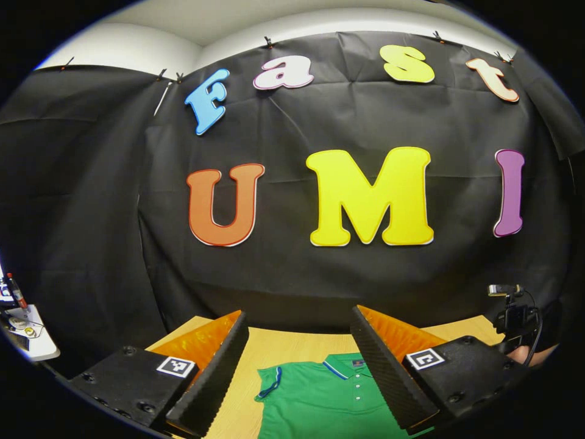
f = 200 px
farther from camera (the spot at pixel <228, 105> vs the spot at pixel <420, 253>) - the spot at pixel <228, 105>
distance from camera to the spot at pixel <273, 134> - 522 mm
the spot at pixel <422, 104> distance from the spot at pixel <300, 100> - 382 mm
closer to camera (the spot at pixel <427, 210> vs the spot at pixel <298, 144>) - the spot at pixel <427, 210>
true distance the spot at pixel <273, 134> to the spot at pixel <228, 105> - 238 mm
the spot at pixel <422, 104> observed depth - 394 mm
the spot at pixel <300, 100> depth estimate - 490 mm
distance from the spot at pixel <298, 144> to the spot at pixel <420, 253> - 471 mm
